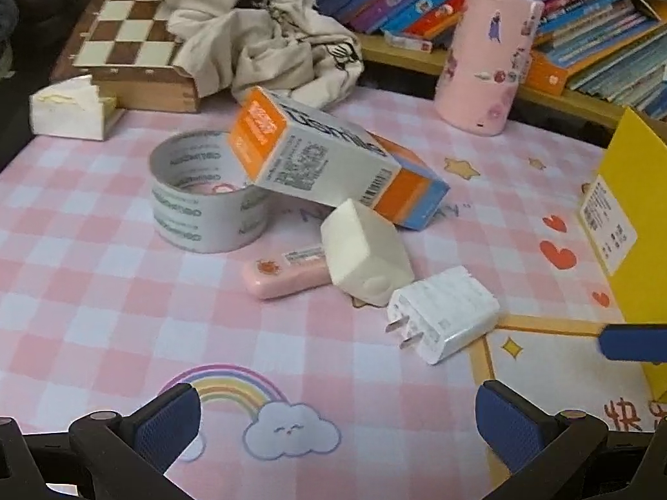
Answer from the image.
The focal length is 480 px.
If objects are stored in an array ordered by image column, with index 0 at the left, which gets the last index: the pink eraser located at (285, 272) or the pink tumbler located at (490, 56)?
The pink tumbler
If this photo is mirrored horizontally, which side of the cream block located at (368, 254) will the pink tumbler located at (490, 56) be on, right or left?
Left
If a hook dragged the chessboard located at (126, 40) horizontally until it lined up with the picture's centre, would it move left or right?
Right
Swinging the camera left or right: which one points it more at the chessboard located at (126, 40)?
Left
